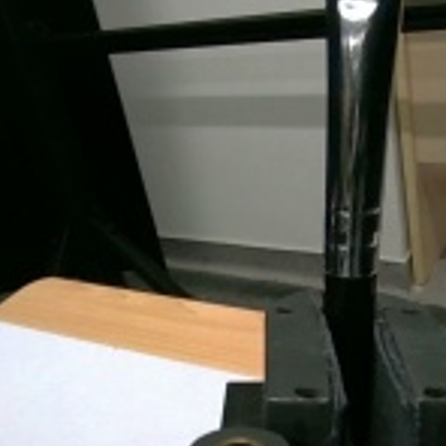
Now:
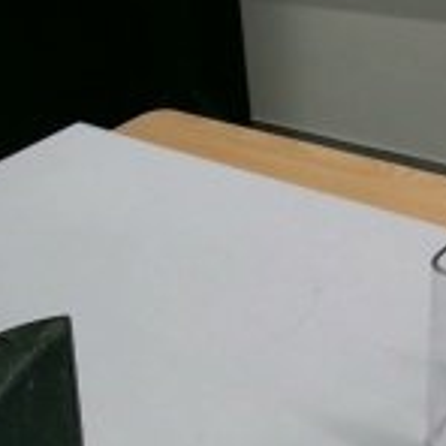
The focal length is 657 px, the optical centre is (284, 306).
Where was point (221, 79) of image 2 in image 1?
[119, 207]
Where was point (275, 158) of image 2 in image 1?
[160, 324]
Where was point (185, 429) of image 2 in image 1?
out of view
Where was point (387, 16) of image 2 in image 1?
[272, 127]
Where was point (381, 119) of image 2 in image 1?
[283, 221]
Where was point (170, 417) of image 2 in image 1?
out of view
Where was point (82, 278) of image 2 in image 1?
out of view
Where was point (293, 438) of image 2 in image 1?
out of view
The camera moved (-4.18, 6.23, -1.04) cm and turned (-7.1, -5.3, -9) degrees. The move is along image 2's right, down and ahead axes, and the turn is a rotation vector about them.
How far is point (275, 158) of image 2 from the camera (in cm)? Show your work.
Match in image 1: (160, 324)
Lens distortion: small
With the camera's turn undone = (160, 324) rotated by (7.1, 5.3, 9) degrees = (226, 228)
Disparity in y = 228 - 158 = 70 px
Pixels from centre = 228 - 306 = -78 px
Depth = (focal length * move down - pixels from centre * move ahead) / disparity = (657 * 6.23 - (-78) * (-1.04)) / 70 = (4093.11 - 81.12) / 70 = 4011.99 / 70 = 57.3 cm
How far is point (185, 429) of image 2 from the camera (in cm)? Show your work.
Match in image 1: out of view, so can't triangulate
Depth by eye ≈ 31.6 cm
